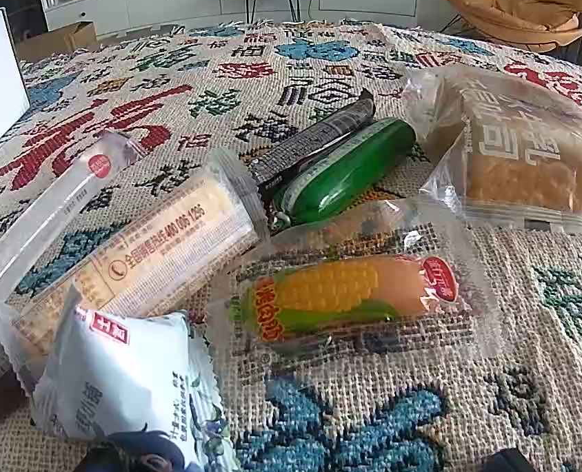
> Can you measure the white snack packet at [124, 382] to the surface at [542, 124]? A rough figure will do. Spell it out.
one hundred eighty-two millimetres
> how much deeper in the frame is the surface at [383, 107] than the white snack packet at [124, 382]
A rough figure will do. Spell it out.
one hundred eighty-four millimetres
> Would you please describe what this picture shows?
An assortment of wrapped foods lies on a colourful patterned cloth, with a round-seated chair and pale cabinets partly visible in the background.
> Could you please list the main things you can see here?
Several packaged snacks, a bag of bread, a patterned cloth
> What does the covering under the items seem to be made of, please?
It seems to be made of woven fabric.
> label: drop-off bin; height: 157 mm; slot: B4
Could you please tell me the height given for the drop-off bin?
157 mm
